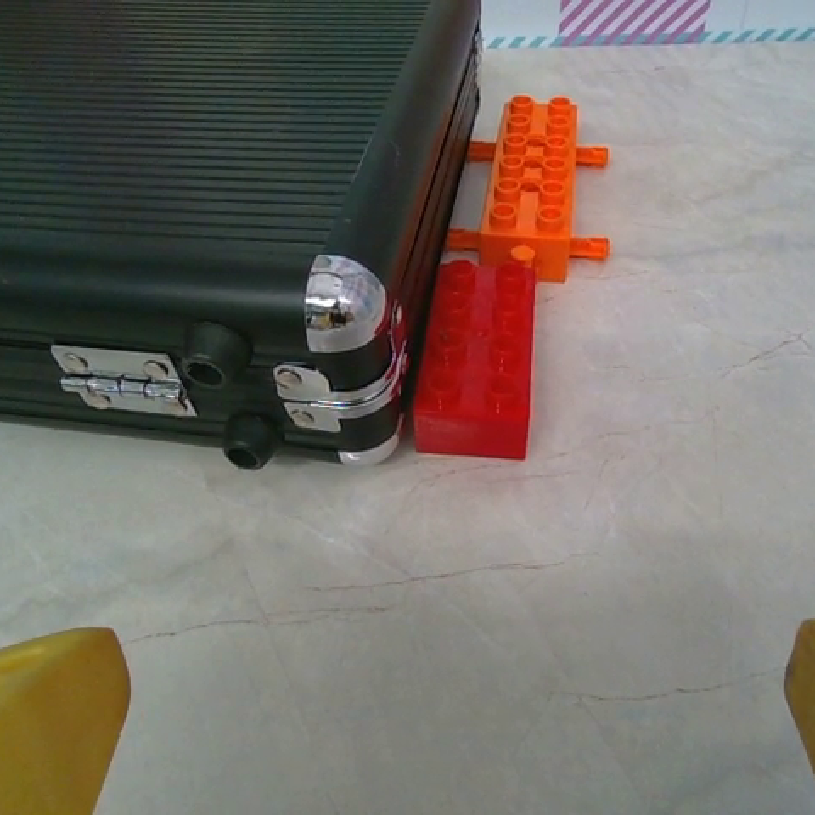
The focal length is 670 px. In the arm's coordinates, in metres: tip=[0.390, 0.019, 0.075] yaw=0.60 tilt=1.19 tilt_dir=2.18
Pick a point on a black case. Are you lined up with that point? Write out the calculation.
Black case: at (165, 187)
Going straight down, the gripper lands at: (459, 775)
Error right in the picture ≈ -0.073 m
Error up in the picture ≈ 0.119 m
Picture right, in the arm's axes = (cos(yaw), sin(yaw)) = (cos(0.60), sin(0.60)) = (0.825, 0.565)
Picture up, in the arm's axes = (-sin(yaw), cos(yaw)) = (-0.565, 0.825)
Move = error right × picture right + error up × picture up = -0.073 × (0.825, 0.565) + 0.119 × (-0.565, 0.825) = (-0.127, 0.057) m
Goal = tip + move = (0.390, 0.019) + (-0.127, 0.057) = (0.263, 0.076) m
Distance to move = √((-0.127)² + 0.057²) = 0.139 m
Lined up (within 0.02 m)? 0.139 ≥ 0.02, so no
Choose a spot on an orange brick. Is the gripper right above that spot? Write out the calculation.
Orange brick: at (537, 163)
Going straight down, the gripper lands at: (459, 775)
Error right in the picture ≈ 0.032 m
Error up in the picture ≈ 0.206 m
Picture right, in the arm's axes = (cos(yaw), sin(yaw)) = (cos(0.60), sin(0.60)) = (0.825, 0.565)
Picture up, in the arm's axes = (-sin(yaw), cos(yaw)) = (-0.565, 0.825)
Move = error right × picture right + error up × picture up = 0.032 × (0.825, 0.565) + 0.206 × (-0.565, 0.825) = (-0.090, 0.188) m
Goal = tip + move = (0.390, 0.019) + (-0.090, 0.188) = (0.300, 0.207) m
Distance to move = √((-0.090)² + 0.188²) = 0.208 m
Lined up (within 0.02 m)? 0.208 ≥ 0.02, so no
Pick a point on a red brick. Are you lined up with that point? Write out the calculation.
Red brick: at (479, 357)
Going straight down, the gripper lands at: (459, 775)
Error right in the picture ≈ 0.007 m
Error up in the picture ≈ 0.103 m
Picture right, in the arm's axes = (cos(yaw), sin(yaw)) = (cos(0.60), sin(0.60)) = (0.825, 0.565)
Picture up, in the arm's axes = (-sin(yaw), cos(yaw)) = (-0.565, 0.825)
Move = error right × picture right + error up × picture up = 0.007 × (0.825, 0.565) + 0.103 × (-0.565, 0.825) = (-0.052, 0.089) m
Goal = tip + move = (0.390, 0.019) + (-0.052, 0.089) = (0.338, 0.108) m
Distance to move = √((-0.052)² + 0.089²) = 0.103 m
Lined up (within 0.02 m)? 0.103 ≥ 0.02, so no
